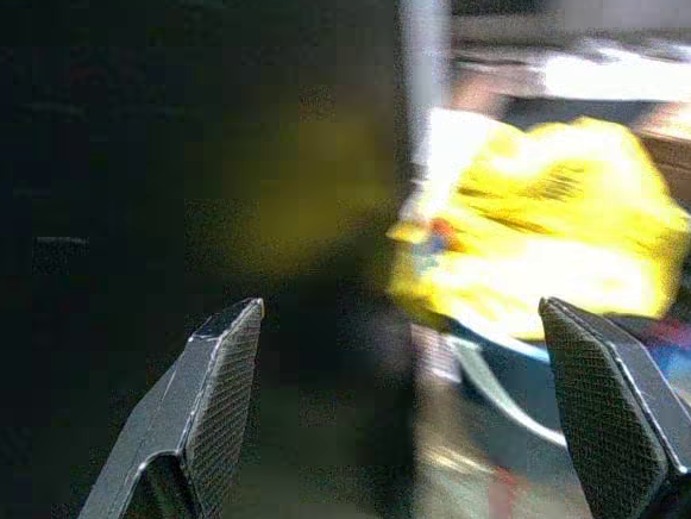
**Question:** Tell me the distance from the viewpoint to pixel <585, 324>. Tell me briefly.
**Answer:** Estimated at 9 centimeters.

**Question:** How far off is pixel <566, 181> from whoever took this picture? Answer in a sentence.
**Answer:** The camera is 59 centimeters from pixel <566, 181>.

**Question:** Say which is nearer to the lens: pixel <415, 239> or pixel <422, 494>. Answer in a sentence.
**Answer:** Pixel <415, 239> sits closer.

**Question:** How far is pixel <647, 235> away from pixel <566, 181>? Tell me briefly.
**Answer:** Estimated: 11 centimeters.

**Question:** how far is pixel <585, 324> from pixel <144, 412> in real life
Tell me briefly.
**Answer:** Somewhere around 8 centimeters.

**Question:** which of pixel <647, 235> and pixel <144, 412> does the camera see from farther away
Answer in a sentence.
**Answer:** My answer is pixel <647, 235>.

